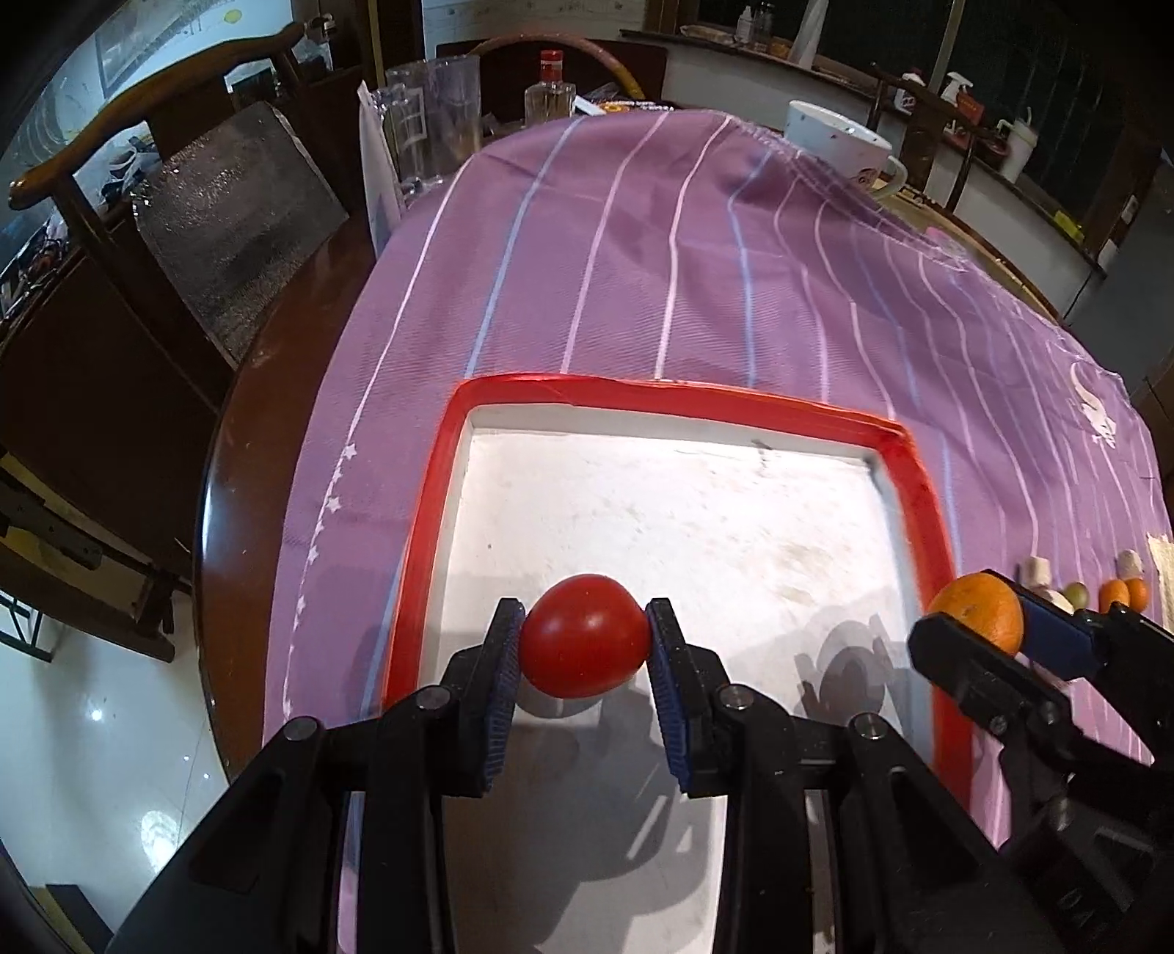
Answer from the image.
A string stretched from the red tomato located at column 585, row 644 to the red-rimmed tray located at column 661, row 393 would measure 10 centimetres.
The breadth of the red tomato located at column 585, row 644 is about 3 centimetres.
